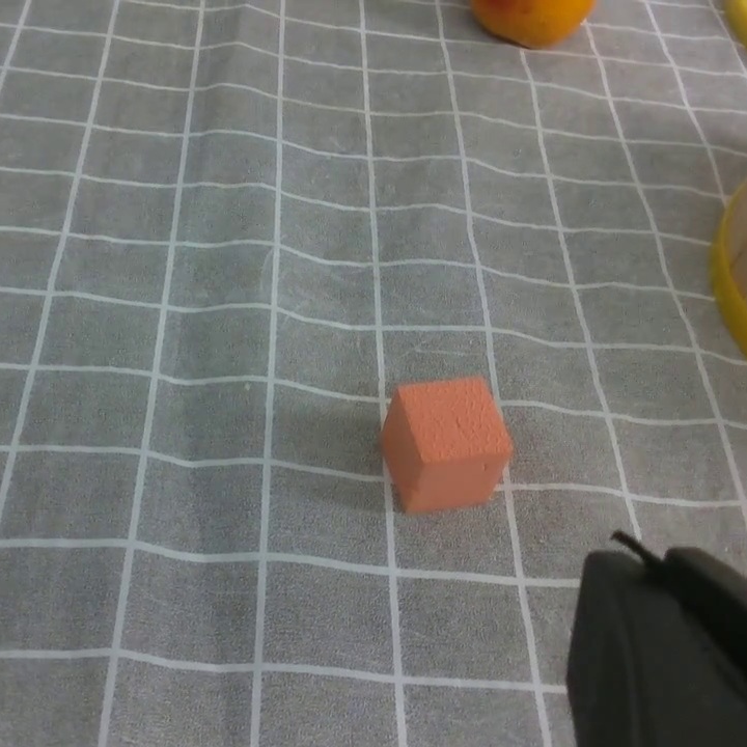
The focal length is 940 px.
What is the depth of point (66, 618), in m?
0.31
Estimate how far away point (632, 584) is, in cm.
10.4
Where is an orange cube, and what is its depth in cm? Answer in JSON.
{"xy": [444, 432], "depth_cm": 34.1}
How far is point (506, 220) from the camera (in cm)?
47.1
